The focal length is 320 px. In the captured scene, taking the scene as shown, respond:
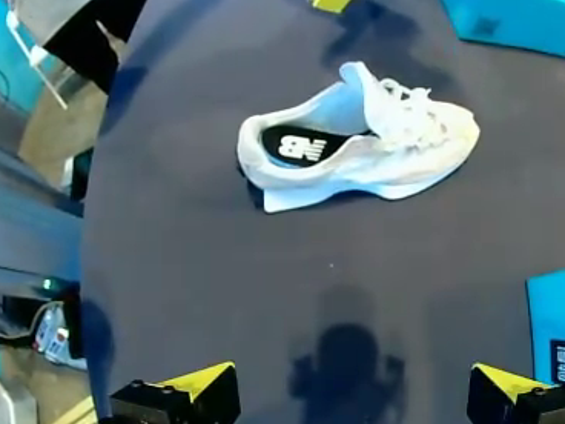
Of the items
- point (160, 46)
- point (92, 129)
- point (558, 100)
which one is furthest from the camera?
point (92, 129)

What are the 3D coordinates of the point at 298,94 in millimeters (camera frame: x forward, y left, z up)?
(452, -17, 171)

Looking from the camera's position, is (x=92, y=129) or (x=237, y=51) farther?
(x=92, y=129)

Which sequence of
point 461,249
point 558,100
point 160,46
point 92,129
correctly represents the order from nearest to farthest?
point 461,249 < point 558,100 < point 160,46 < point 92,129

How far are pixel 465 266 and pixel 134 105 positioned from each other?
1.908ft

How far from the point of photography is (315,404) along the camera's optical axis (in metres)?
0.330

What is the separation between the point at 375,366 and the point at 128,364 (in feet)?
1.117

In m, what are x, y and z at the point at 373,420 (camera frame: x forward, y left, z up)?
(0.310, -0.097, -0.243)

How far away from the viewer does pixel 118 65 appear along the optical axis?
1.869 ft

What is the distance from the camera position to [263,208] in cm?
41.0

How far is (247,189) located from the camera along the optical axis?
1.383 ft

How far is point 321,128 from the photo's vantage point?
0.364 m

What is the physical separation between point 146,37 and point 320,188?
53.8 centimetres

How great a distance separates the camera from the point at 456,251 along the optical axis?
34.7 centimetres

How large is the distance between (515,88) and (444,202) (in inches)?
10.07

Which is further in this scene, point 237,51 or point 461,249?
point 237,51

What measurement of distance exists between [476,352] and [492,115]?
33.7 cm

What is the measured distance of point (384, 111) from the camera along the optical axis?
268mm

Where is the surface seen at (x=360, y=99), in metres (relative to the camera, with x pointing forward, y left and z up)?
(0.323, -0.077, 0.121)

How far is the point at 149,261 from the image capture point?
42.3 cm

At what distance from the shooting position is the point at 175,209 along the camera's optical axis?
0.436 metres

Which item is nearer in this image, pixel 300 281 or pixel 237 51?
pixel 300 281

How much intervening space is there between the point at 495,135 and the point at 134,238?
1.760ft
